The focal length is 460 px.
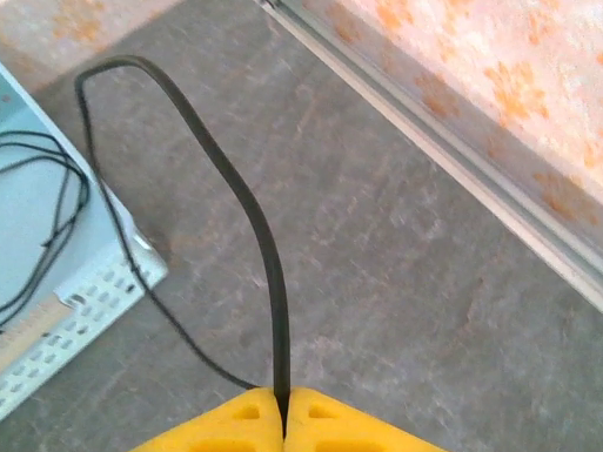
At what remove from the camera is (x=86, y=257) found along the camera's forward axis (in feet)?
1.23

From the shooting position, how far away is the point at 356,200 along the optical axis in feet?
1.19

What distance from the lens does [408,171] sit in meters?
0.37

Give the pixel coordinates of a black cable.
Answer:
(260, 238)

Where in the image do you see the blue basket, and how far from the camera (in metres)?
[84, 315], 0.309 metres

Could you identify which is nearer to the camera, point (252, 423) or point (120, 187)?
point (252, 423)

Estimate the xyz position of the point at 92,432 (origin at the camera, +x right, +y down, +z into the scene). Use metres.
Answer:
(-0.148, 0.146, 0.314)

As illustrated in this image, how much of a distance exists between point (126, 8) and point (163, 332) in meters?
0.36

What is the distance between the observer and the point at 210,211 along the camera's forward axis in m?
0.38

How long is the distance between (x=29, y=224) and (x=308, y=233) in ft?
0.82

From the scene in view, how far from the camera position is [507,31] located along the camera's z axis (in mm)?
316

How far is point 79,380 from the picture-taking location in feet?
1.09

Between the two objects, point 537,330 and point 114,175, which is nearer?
point 537,330

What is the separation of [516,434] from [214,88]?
1.224 ft

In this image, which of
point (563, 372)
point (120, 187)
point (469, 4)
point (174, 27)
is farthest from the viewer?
point (174, 27)

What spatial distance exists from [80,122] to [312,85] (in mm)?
233

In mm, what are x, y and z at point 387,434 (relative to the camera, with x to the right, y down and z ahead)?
(13, 33, 71)

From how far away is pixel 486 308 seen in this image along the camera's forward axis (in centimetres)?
31.1

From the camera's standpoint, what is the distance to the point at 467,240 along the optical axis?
13.16 inches
